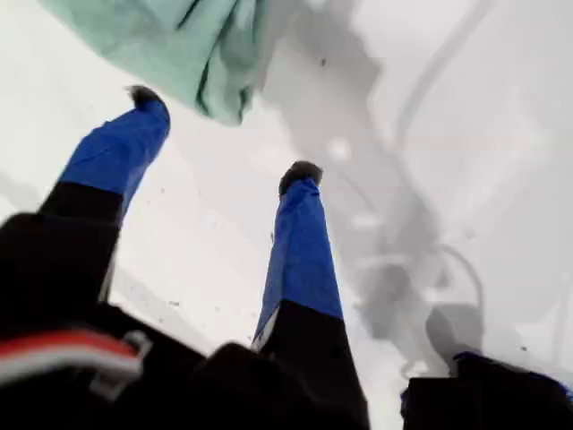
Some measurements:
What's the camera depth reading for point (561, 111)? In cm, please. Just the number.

20.3

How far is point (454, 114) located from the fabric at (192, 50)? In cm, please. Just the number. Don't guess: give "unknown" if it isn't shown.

14.9

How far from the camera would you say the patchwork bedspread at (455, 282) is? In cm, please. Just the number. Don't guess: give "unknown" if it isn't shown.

unknown

